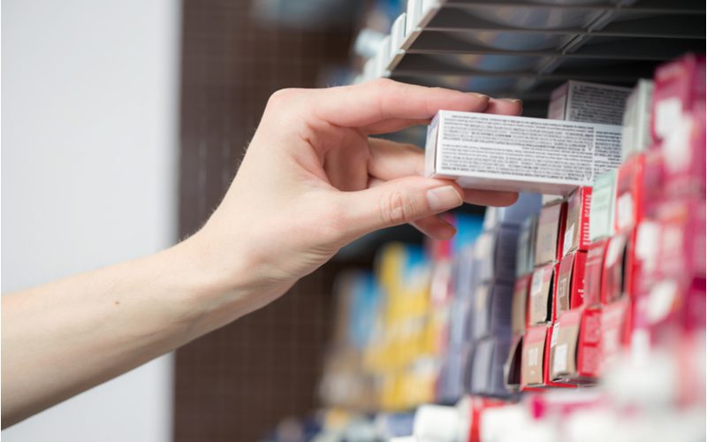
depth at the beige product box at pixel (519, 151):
761 mm
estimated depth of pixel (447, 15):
740 mm
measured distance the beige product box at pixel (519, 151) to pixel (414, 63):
107 mm
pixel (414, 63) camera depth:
835 mm
